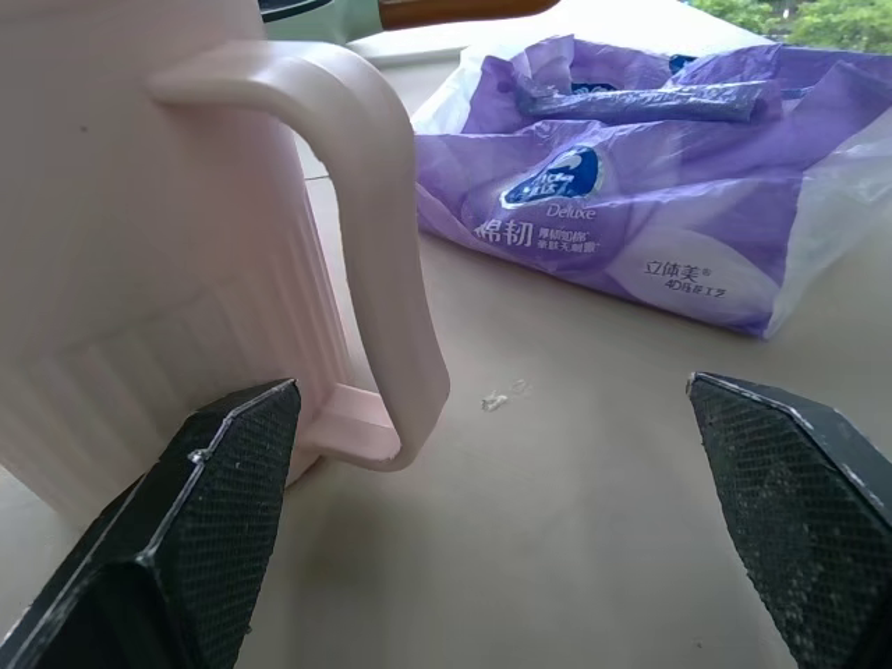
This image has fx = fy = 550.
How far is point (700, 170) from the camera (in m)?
0.155
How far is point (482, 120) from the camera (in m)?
0.214
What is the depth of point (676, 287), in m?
0.149
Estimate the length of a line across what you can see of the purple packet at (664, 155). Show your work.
Physical size ≈ 15.4 cm
Edges: (430, 97), (875, 209)
Size in the image = √((875 - 430)² + (209 - 97)²) = 459 px
